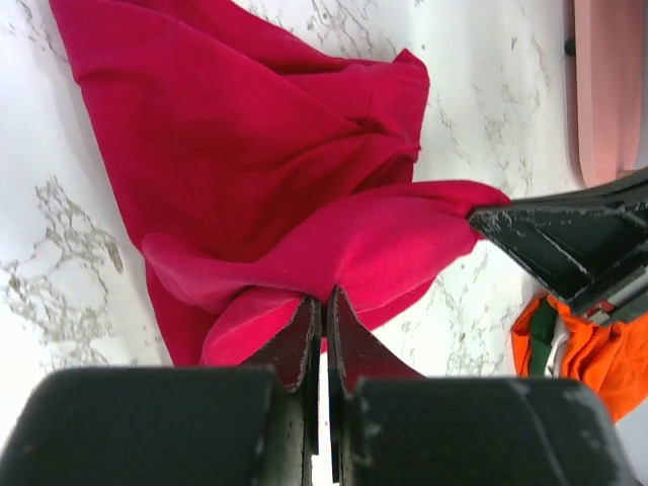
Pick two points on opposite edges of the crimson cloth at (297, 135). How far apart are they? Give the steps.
Real size ≈ 22.2 cm
Edges: (116, 197), (427, 91)
Size in pixels = √((427 - 116)² + (197 - 91)²) = 329 px
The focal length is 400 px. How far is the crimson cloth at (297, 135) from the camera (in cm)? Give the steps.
Depth = focal length · real size / size in pixels = 400 · 22.2 / 329 = 27.0 cm
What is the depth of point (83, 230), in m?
0.22
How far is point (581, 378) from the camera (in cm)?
49.9
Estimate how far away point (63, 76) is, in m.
0.20
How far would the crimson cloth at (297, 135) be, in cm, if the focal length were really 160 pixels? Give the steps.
Depth = focal length · real size / size in pixels = 160 · 22.2 / 329 = 10.8 cm
